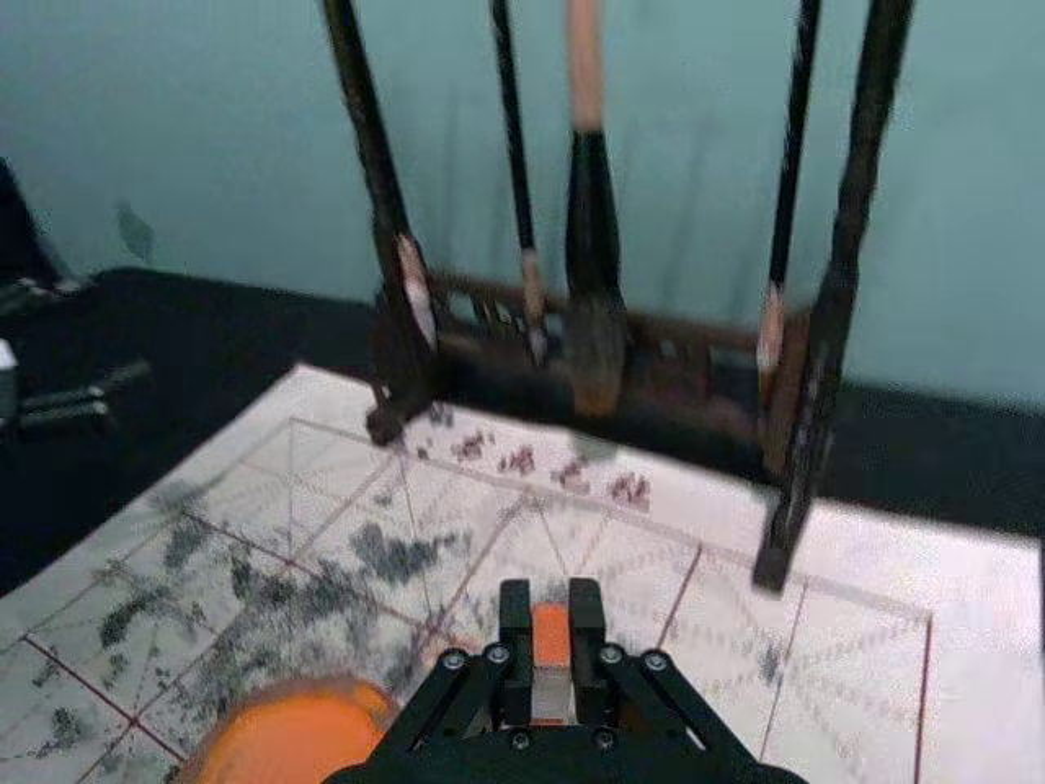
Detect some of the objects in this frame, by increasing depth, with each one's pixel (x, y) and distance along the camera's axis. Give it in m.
- orange round object: [301, 732], 0.253 m
- calligraphy brush: [771, 329], 0.265 m
- white calligraphy practice mat: [893, 650], 0.269 m
- calligraphy brush: [596, 317], 0.297 m
- calligraphy brush: [534, 306], 0.332 m
- wooden brush stand: [480, 324], 0.382 m

